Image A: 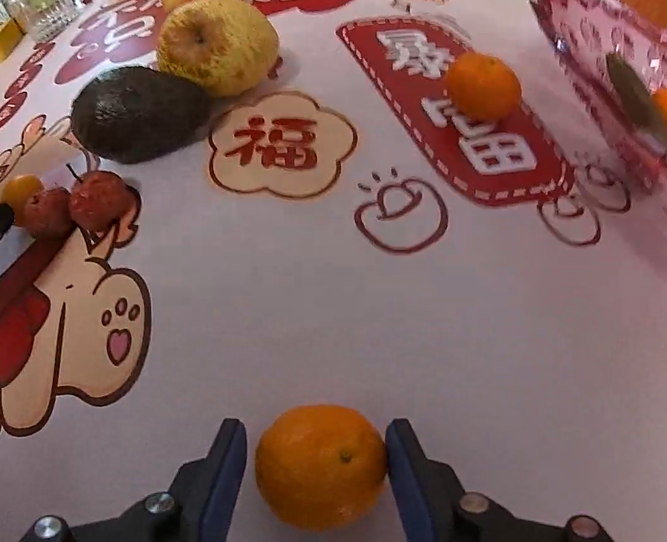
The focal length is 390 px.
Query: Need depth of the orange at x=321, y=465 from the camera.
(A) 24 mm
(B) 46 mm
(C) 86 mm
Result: (C)
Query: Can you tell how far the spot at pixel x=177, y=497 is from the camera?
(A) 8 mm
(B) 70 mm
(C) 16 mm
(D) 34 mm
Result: (B)
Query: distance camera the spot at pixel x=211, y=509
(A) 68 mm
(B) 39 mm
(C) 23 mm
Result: (A)
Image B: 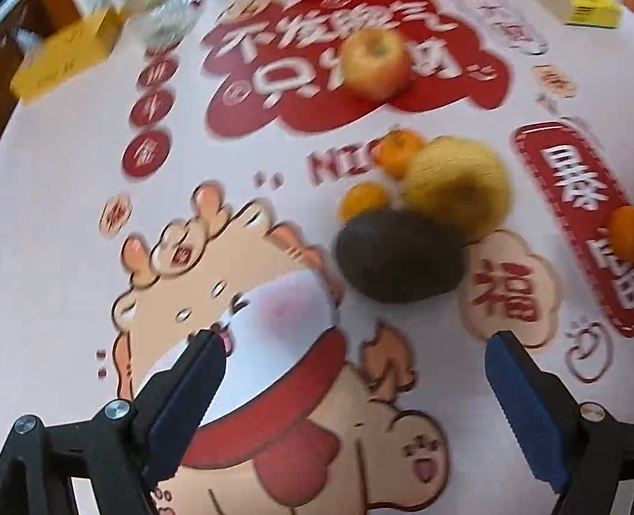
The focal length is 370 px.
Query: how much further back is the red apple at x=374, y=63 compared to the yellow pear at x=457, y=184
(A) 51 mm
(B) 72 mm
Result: (B)
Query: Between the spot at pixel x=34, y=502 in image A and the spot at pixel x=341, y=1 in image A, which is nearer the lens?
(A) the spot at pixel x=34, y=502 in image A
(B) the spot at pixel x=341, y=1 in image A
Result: (A)
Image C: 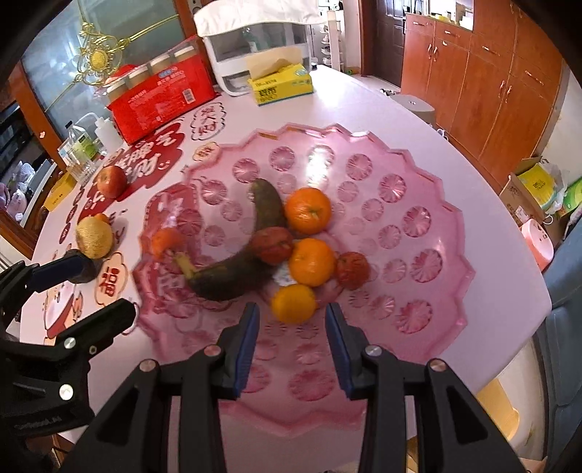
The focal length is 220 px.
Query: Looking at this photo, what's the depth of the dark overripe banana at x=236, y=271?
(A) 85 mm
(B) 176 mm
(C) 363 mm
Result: (B)
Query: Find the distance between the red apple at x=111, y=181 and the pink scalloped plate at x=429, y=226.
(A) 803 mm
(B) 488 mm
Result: (B)
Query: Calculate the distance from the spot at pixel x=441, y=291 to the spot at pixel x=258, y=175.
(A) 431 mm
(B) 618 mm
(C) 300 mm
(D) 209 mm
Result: (D)
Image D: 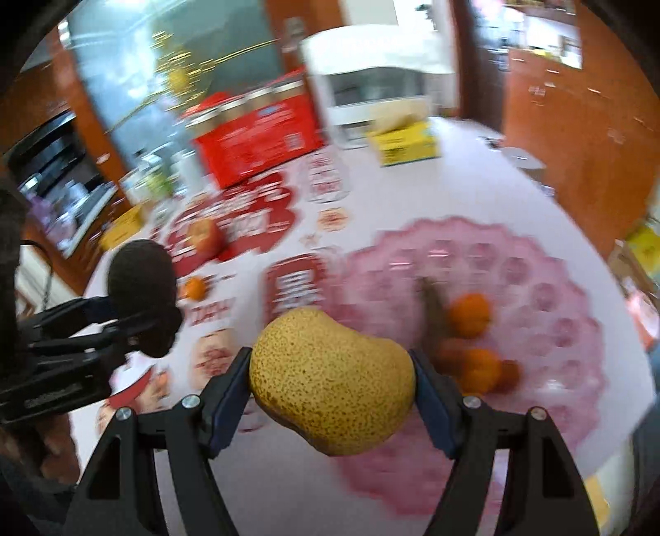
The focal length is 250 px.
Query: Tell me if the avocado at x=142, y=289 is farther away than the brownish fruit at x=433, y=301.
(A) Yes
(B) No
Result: (B)
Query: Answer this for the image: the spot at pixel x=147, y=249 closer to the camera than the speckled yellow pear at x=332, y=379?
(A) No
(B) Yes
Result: (A)
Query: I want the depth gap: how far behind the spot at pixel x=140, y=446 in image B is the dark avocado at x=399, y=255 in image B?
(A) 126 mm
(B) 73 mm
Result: (A)
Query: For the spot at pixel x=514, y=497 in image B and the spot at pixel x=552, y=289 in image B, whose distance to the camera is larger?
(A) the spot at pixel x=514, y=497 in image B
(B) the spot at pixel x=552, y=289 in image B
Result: (B)
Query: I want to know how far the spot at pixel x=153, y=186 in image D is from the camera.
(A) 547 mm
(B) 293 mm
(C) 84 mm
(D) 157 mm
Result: (A)
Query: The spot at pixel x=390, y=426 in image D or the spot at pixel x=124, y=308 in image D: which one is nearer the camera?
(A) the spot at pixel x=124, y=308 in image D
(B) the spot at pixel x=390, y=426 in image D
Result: (B)
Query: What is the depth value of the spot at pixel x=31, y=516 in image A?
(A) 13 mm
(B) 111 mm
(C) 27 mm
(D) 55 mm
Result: (B)
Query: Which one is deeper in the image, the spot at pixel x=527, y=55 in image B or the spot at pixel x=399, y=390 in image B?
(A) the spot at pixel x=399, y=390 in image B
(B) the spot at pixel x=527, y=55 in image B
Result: (B)
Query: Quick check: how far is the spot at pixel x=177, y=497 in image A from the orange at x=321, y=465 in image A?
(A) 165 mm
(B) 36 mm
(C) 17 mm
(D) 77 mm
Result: (B)
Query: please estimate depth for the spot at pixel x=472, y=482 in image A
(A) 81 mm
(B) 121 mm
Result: (B)
